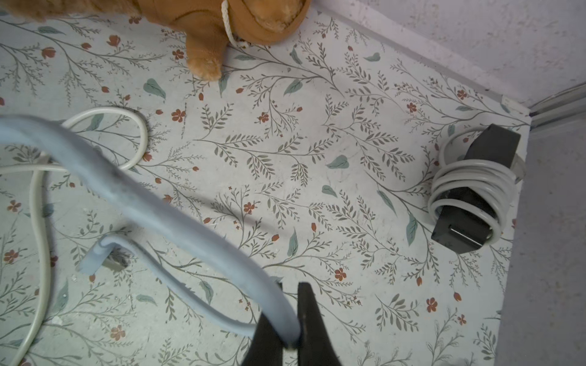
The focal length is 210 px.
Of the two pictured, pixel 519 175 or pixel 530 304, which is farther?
pixel 530 304

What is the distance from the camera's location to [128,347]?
0.724 feet

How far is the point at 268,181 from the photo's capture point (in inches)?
10.54

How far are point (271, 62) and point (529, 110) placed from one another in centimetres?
43.9

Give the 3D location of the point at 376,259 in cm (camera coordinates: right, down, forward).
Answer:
(11.3, 9.8, 26.9)

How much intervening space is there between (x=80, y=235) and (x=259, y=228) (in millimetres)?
200

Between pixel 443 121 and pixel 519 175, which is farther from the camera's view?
pixel 443 121

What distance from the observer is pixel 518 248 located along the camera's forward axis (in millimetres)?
300

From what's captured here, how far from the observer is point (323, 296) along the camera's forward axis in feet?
0.83

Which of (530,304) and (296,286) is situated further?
(530,304)

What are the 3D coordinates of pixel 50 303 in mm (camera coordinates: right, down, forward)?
(-256, 124, 218)

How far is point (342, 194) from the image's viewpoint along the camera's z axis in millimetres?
276

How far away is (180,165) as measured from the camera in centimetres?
25.7

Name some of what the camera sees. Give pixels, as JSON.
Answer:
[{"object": "cord", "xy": [152, 205]}, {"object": "longer white cable", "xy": [41, 240]}]

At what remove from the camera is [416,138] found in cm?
30.3

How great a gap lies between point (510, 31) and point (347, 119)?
0.827ft

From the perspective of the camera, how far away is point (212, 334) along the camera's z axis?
0.764 feet

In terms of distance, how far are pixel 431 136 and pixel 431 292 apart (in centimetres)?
20.4
